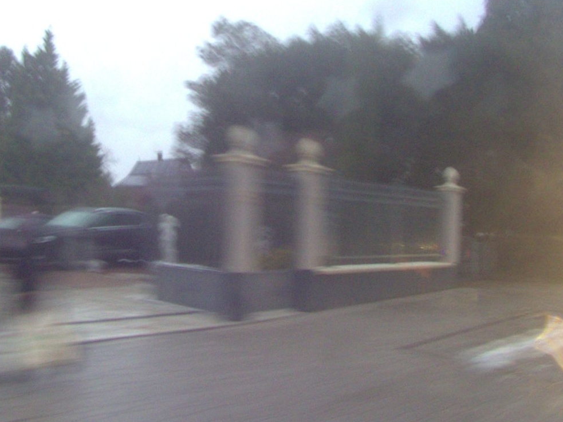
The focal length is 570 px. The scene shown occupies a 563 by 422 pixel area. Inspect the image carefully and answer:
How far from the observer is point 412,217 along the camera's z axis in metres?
14.3

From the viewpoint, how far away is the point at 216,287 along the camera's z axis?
8445 mm

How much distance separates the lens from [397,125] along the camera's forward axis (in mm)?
17607

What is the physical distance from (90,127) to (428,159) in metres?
40.5

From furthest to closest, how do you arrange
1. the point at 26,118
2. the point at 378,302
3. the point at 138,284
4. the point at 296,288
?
the point at 26,118 → the point at 138,284 → the point at 378,302 → the point at 296,288

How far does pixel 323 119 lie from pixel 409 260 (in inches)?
221

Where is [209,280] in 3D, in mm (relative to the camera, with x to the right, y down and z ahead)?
(-1097, 1017, 8540)

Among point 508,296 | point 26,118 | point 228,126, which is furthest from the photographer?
point 26,118

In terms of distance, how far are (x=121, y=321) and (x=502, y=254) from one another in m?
14.0

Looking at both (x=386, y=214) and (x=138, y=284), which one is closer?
(x=138, y=284)

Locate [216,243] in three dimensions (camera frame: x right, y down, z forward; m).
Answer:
(-0.99, 0.47, 8.52)

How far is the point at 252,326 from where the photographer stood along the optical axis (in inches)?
314

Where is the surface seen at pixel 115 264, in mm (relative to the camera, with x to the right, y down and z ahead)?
(-4960, 1536, 16443)

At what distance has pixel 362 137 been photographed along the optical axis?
12602mm

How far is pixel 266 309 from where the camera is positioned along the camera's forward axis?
888cm

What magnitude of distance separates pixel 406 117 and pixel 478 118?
1818 mm

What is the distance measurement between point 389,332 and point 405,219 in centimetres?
652

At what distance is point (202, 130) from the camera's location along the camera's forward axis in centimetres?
2138

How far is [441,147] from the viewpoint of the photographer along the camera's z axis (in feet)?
54.3

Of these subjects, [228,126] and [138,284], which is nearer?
[138,284]

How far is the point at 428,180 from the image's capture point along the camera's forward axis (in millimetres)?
17136

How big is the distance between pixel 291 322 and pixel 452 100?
33.0 ft

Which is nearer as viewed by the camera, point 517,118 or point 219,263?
point 219,263
